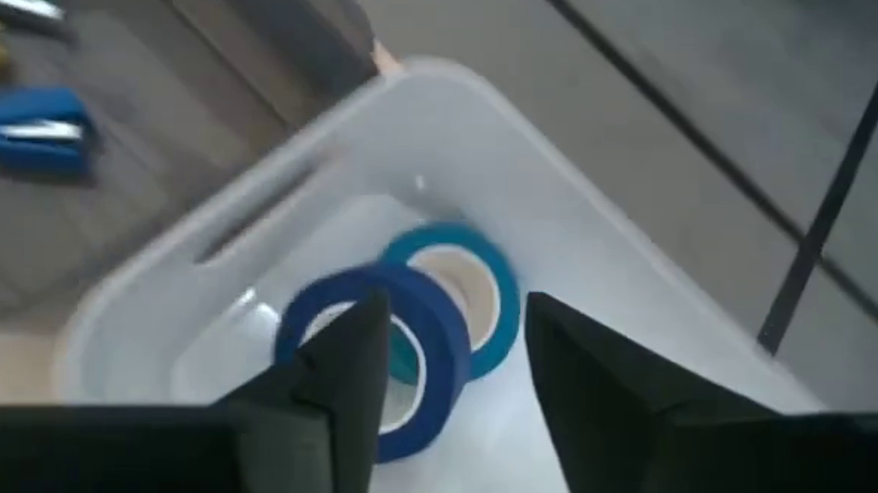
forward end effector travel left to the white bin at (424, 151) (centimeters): 8.9
